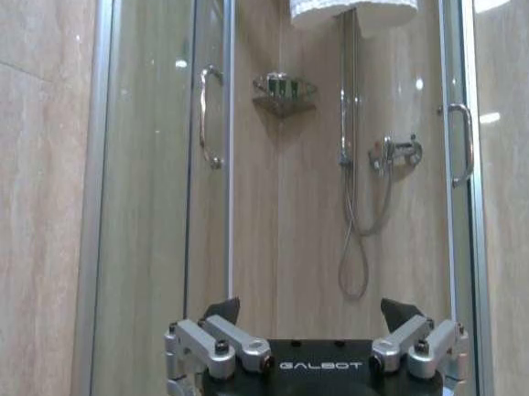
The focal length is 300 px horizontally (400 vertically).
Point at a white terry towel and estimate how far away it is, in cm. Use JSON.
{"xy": [385, 6], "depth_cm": 48.8}
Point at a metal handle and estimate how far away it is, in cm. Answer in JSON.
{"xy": [214, 160], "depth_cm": 57.4}
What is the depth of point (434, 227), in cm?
107.0
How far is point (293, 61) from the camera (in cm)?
147.6
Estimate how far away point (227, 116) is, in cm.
57.5
